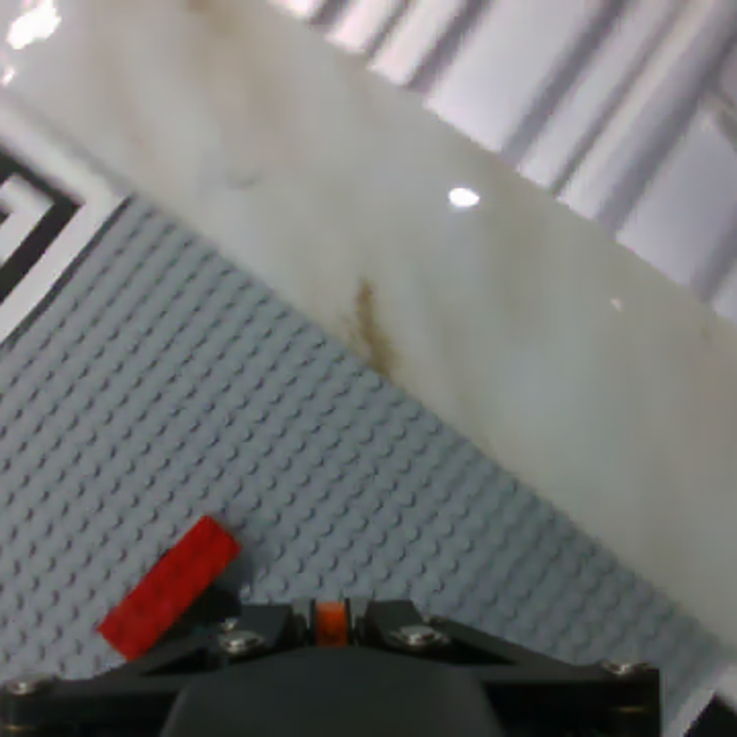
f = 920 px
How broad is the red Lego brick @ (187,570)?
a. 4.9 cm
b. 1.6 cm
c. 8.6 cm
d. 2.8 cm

b. 1.6 cm

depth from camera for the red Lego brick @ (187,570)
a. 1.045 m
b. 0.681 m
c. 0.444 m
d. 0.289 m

d. 0.289 m

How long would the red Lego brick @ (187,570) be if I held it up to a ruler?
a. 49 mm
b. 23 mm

a. 49 mm

